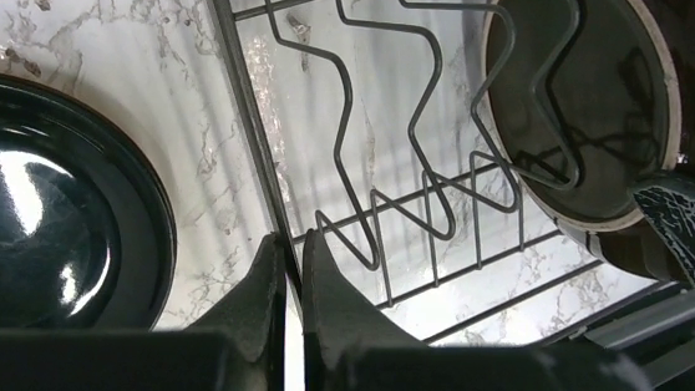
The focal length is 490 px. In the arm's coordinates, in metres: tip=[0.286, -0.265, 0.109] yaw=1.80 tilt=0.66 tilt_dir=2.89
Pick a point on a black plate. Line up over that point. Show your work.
Black plate: pixel (37, 221)
Going straight down, the gripper lands at: (230, 166)
Error right in the picture ≈ -0.086 m
Error up in the picture ≈ -0.014 m
Picture right, in the arm's axes = (cos(yaw), sin(yaw)) = (cos(1.80), sin(1.80)) = (-0.227, 0.974)
Picture up, in the arm's axes = (-sin(yaw), cos(yaw)) = (-0.974, -0.227)
Move = error right * picture right + error up * picture up = -0.086 * (-0.227, 0.974) + (-0.014) * (-0.974, -0.227) = (0.033, -0.081) m
New position = tip + move = (0.286, -0.265) + (0.033, -0.081) = (0.319, -0.346) m
Length of the move = sqrt(0.033^2 + (-0.081)^2) = 0.087 m
Already lined up (within 0.02 m)? 0.087 >= 0.02, so no
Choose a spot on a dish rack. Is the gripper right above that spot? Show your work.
Dish rack: pixel (486, 161)
Going straight down, the gripper lands at: (230, 166)
Error right in the picture ≈ 0.152 m
Error up in the picture ≈ -0.011 m
Picture right, in the arm's axes = (cos(yaw), sin(yaw)) = (cos(1.80), sin(1.80)) = (-0.227, 0.974)
Picture up, in the arm's axes = (-sin(yaw), cos(yaw)) = (-0.974, -0.227)
Move = error right * picture right + error up * picture up = 0.152 * (-0.227, 0.974) + (-0.011) * (-0.974, -0.227) = (-0.024, 0.151) m
New position = tip + move = (0.286, -0.265) + (-0.024, 0.151) = (0.262, -0.114) m
Length of the move = sqrt((-0.024)^2 + 0.151^2) = 0.153 m
Lined up (within 0.02 m)? 0.153 >= 0.02, so no
